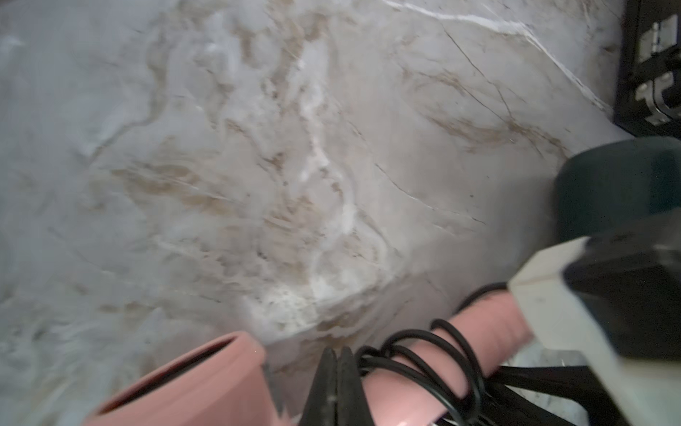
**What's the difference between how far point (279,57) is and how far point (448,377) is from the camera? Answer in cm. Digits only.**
5.3

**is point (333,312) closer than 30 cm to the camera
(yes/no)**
Yes

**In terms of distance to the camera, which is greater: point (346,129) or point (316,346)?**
point (346,129)

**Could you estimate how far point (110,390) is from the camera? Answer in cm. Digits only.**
13.0

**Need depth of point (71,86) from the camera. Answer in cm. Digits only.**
15.1

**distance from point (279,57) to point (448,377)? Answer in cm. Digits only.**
22.4

